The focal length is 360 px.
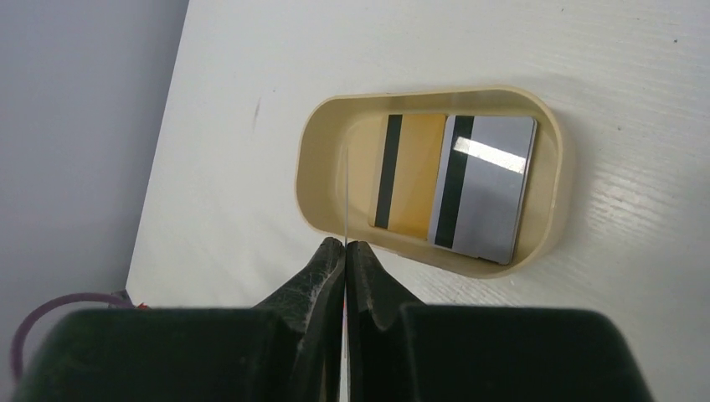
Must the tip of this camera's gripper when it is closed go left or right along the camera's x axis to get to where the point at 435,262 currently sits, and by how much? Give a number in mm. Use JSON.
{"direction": "right", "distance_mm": 54}

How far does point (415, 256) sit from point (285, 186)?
18.2 cm

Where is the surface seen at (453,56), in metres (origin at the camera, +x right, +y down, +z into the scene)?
(0.070, -0.098, 0.247)

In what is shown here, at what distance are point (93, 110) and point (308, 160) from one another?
1.636ft

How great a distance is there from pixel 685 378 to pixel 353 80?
0.278 meters

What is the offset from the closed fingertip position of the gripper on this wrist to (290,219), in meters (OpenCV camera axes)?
(-0.058, 0.001, 0.210)

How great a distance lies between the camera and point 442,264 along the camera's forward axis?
0.712 feet

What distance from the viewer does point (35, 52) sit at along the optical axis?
51.1cm

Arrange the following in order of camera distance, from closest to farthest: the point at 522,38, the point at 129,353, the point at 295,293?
the point at 129,353
the point at 295,293
the point at 522,38

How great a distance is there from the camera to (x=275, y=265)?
374 mm

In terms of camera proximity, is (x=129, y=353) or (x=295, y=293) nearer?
(x=129, y=353)

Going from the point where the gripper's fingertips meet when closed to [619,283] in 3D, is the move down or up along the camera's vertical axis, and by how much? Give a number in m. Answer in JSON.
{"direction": "down", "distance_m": 0.024}

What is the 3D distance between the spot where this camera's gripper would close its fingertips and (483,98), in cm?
12.3

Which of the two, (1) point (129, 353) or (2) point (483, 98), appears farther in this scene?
(2) point (483, 98)

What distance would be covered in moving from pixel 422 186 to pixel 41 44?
1.965 ft

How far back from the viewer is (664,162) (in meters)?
0.171

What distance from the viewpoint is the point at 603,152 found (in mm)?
187

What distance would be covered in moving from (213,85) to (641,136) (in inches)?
18.01

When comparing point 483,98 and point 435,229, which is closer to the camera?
point 483,98

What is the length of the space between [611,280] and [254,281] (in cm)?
32.9

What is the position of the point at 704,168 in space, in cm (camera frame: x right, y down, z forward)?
(15.9, -1.4, 16.2)

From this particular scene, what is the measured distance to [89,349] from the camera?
31mm

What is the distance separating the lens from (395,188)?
26.6cm

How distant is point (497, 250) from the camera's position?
0.697 feet

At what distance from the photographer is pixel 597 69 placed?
19.0cm

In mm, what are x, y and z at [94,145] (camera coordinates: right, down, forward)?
(-435, -91, 602)

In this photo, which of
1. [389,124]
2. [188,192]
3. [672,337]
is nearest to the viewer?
[672,337]
